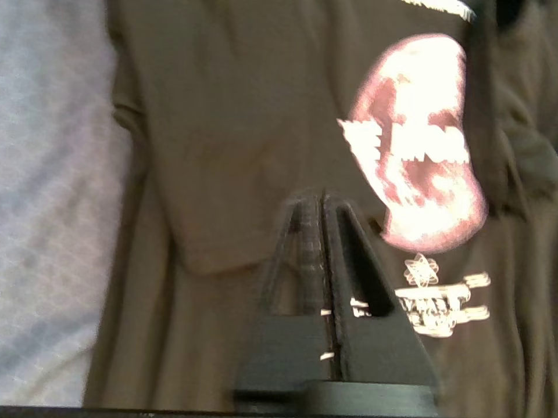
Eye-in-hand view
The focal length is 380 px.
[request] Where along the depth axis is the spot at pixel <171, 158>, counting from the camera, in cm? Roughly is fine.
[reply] 15 cm
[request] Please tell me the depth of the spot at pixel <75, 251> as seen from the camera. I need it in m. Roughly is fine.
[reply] 0.16 m
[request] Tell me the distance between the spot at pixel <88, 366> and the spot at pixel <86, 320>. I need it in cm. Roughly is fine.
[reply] 2 cm
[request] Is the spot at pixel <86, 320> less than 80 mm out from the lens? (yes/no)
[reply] no
